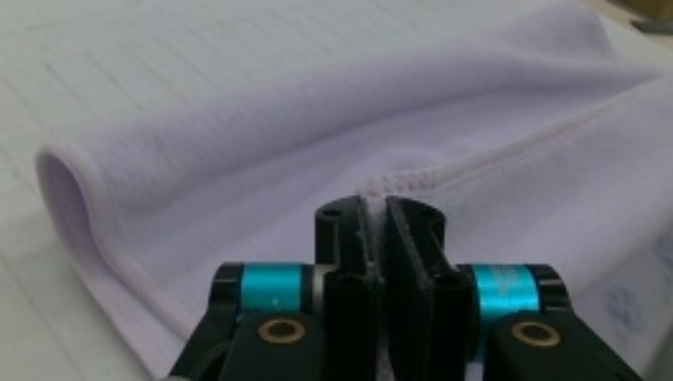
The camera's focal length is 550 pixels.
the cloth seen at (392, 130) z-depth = 10.1 in.
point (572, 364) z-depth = 2.5 in.
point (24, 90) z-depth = 9.2 in.
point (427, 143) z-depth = 10.2 in.
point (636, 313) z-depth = 8.6 in.
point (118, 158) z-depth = 6.7 in.
